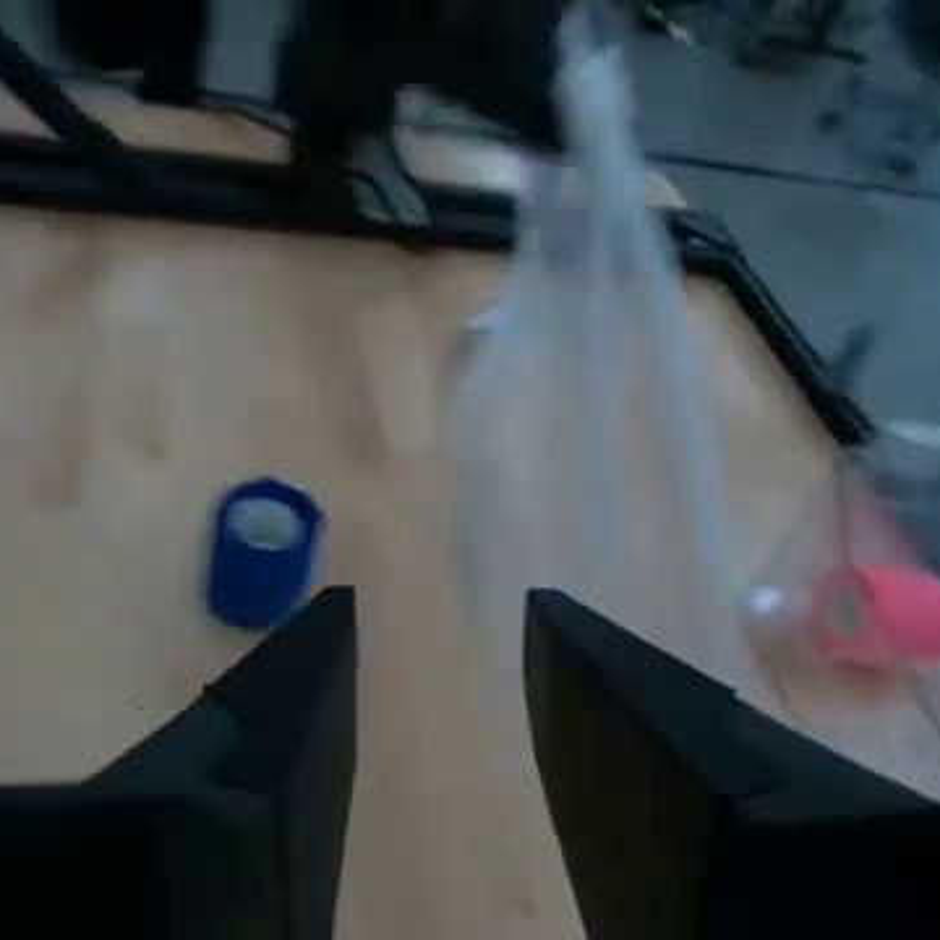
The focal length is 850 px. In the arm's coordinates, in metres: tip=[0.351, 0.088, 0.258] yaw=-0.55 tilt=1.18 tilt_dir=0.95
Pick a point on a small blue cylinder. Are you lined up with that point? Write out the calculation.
Small blue cylinder: at (267, 518)
Going straight down, the gripper lands: below the image
Error right in the image: about -0.019 m
Error up in the image: about 0.207 m
Image right, in the arm's axes = (cos(yaw), sin(yaw)) = (cos(-0.55), sin(-0.55)) = (0.853, -0.523)
Image up, in the arm's axes = (-sin(yaw), cos(yaw)) = (0.523, 0.853)
Move = error right * image right + error up * image up = -0.019 * (0.853, -0.523) + 0.207 * (0.523, 0.853) = (0.092, 0.187) m
Goal = tip + move = (0.351, 0.088) + (0.092, 0.187) = (0.443, 0.275) m
Length of the move = sqrt(0.092^2 + 0.187^2) = 0.208 m
Lined up (within 0.02 m)? 0.208 >= 0.02, so no
